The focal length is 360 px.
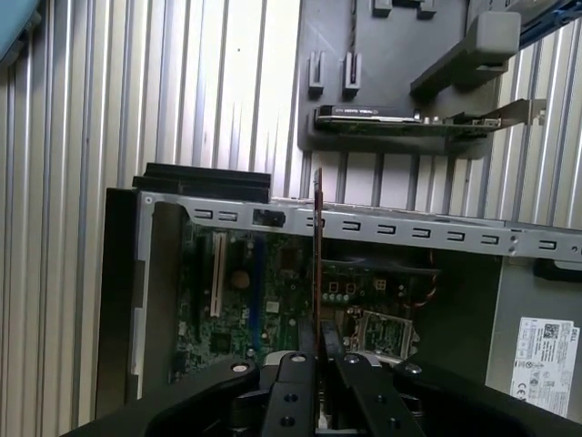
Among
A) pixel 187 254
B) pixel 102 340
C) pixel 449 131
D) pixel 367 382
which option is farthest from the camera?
pixel 187 254

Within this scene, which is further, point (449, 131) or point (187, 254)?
point (187, 254)

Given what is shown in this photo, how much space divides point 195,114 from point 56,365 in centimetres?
32.1

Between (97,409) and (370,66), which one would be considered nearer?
(97,409)

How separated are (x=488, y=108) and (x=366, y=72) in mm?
138

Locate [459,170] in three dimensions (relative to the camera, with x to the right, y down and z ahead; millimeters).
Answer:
(183, -56, 390)

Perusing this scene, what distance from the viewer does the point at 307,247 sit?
0.380 meters

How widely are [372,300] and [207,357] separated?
0.189m

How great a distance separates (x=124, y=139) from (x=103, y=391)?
0.834ft

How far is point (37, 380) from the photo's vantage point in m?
0.402

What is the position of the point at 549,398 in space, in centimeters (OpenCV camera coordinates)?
(18.1, 12.3, 24.9)

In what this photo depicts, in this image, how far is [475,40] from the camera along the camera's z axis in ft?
0.804

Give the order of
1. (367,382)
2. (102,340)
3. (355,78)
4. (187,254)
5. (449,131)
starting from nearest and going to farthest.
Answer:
(367,382) → (102,340) → (449,131) → (355,78) → (187,254)

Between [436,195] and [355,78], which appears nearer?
[355,78]

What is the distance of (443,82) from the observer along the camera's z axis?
33.1cm

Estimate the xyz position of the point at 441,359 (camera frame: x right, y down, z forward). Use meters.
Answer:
(0.132, 0.121, 0.315)

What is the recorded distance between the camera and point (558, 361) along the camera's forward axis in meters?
0.247

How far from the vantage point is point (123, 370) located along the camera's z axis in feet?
0.756

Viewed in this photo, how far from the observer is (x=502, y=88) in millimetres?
384

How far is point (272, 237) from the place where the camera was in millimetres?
380

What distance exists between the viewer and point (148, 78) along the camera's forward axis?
14.78 inches

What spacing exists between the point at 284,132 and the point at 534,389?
0.307 metres

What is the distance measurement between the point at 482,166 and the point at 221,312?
0.325 m
